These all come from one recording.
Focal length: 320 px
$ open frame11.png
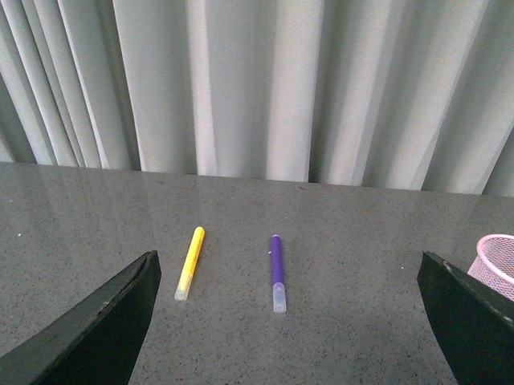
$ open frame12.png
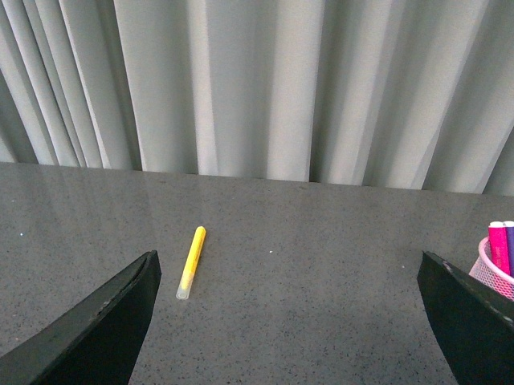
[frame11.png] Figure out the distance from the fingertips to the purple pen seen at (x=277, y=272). roughly 34.2 centimeters
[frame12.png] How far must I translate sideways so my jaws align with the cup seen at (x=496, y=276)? For the cup seen at (x=496, y=276): 23.9 centimeters right.
